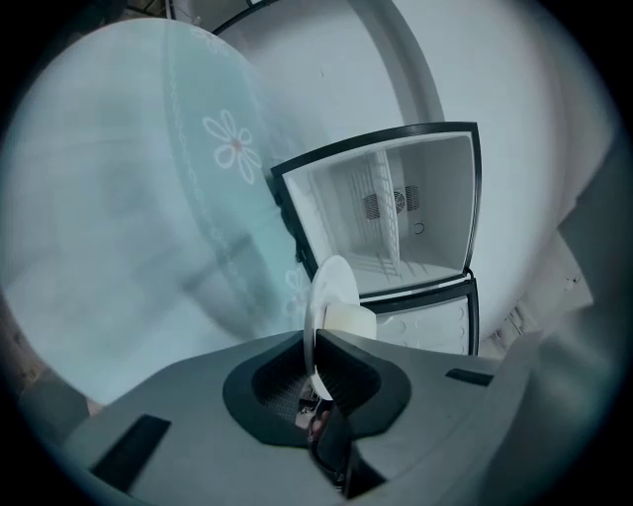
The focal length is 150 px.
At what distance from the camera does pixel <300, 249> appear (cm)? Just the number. 36.9
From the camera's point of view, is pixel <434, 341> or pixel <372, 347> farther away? pixel <434, 341>
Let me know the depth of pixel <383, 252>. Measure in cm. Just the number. 52.1
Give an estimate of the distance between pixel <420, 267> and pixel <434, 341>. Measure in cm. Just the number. 22.1
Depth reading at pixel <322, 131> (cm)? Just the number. 64.0
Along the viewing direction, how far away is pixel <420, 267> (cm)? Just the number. 40.5
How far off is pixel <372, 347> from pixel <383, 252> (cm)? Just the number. 50.0
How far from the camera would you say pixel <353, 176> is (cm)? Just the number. 43.1
